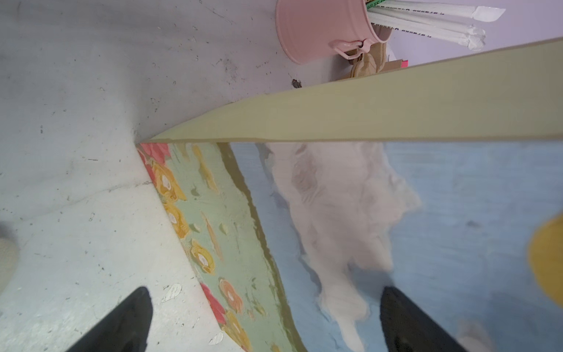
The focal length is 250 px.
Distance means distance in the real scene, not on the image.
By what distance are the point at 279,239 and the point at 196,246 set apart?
11.4cm

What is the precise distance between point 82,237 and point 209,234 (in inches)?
3.66

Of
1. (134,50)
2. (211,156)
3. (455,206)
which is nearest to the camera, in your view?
(455,206)

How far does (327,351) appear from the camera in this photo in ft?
0.439

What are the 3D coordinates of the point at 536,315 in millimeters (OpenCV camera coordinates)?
(66, 34, 70)

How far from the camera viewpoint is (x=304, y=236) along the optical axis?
0.113 metres

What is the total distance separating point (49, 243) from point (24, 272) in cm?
1.9

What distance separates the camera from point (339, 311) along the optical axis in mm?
116

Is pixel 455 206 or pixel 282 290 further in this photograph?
pixel 282 290

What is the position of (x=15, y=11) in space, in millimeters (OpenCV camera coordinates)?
(-164, -95, 139)

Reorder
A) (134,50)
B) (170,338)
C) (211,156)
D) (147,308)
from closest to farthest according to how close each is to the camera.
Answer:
(147,308), (211,156), (134,50), (170,338)

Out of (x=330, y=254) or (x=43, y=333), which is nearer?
(x=330, y=254)

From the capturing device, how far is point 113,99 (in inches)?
7.20

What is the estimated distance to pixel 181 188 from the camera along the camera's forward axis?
17.7cm

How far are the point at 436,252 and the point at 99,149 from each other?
21.4 cm

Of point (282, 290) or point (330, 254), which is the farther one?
point (282, 290)

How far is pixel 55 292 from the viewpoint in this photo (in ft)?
0.553

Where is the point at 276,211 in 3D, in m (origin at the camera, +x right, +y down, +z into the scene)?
(-0.003, 0.015, 0.118)

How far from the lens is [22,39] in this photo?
0.468 ft

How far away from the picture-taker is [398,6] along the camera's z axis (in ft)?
0.953

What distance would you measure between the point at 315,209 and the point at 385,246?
28mm

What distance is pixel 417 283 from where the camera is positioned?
8.7cm

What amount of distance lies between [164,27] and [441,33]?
0.984 ft
